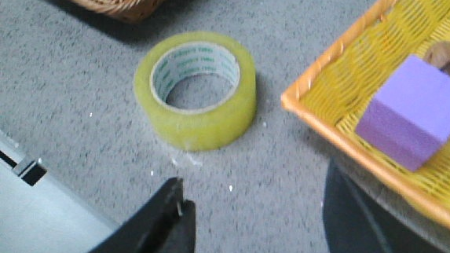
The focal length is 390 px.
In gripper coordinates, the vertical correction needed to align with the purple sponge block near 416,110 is 0.041 metres down.
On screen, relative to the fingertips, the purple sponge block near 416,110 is higher.
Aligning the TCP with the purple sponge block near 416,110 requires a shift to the right.
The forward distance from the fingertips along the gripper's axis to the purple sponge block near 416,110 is 0.173 metres.
